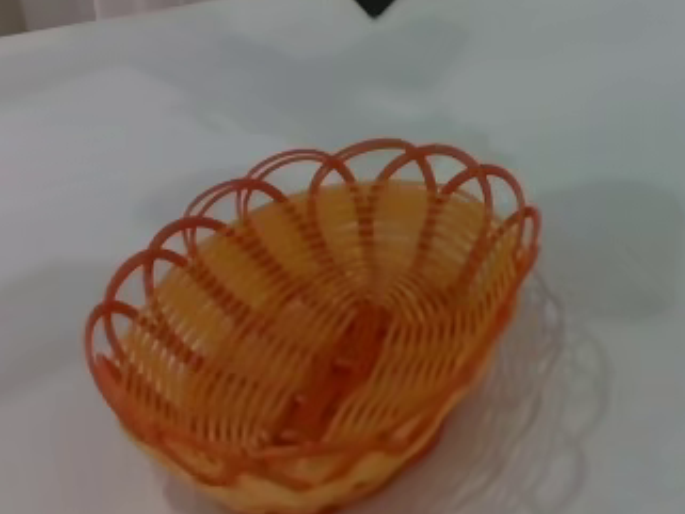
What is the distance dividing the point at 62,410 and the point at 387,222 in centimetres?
12.3

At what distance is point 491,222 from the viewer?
1.424 ft

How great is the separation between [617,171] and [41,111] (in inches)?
11.15

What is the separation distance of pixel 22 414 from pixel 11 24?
6.069 ft

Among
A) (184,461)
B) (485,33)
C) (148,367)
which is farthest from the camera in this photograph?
(485,33)

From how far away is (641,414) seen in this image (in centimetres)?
38.8

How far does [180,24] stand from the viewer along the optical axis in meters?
0.732

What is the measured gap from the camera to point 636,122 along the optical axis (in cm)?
56.7

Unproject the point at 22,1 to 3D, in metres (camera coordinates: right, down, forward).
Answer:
(-0.525, -0.422, 2.152)

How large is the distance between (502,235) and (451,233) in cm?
2.0

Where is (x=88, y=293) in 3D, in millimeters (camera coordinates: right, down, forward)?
(-93, 13, 482)

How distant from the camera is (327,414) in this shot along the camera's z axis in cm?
39.5

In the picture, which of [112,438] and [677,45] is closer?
[112,438]

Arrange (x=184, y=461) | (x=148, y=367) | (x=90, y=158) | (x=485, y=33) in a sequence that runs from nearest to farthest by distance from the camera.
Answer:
1. (x=184, y=461)
2. (x=148, y=367)
3. (x=90, y=158)
4. (x=485, y=33)

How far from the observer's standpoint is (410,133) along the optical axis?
57.9 centimetres

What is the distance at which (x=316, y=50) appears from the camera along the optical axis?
0.681 meters

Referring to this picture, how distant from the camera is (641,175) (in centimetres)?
52.2

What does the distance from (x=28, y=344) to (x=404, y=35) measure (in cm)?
31.1

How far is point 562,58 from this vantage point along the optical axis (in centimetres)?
64.0

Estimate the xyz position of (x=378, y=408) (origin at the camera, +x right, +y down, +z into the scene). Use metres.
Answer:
(0.011, 0.045, 0.388)

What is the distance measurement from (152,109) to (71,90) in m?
0.056

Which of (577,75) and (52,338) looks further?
(577,75)

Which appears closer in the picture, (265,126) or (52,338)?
(52,338)
